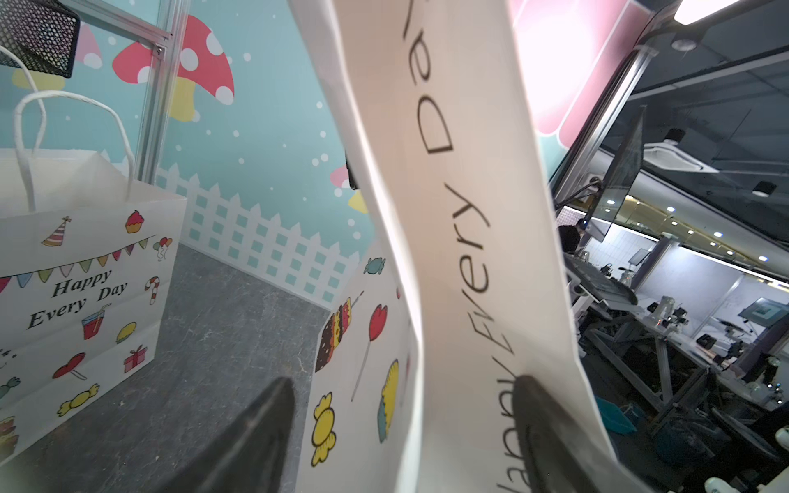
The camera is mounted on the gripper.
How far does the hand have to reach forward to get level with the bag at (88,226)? 191 millimetres
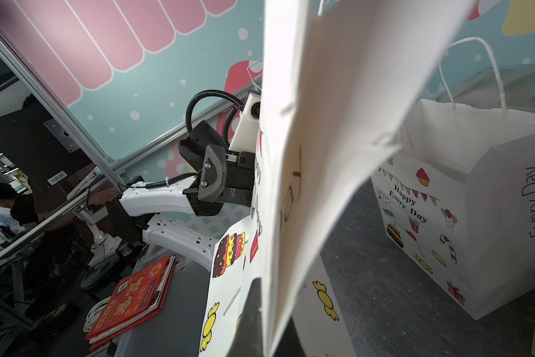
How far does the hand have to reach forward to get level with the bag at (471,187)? 165 millimetres
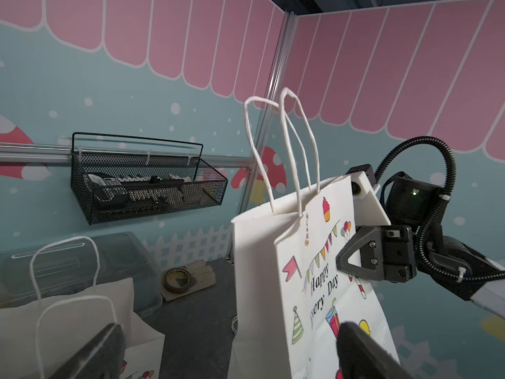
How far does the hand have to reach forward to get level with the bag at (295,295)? 68 millimetres
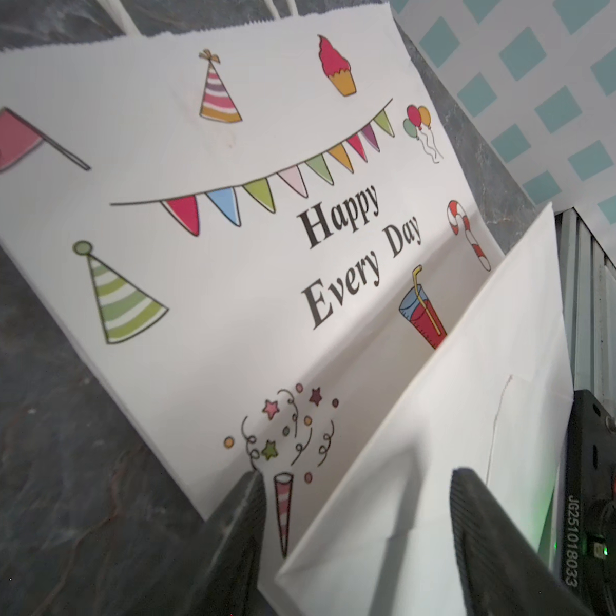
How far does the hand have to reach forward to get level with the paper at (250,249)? 57 millimetres
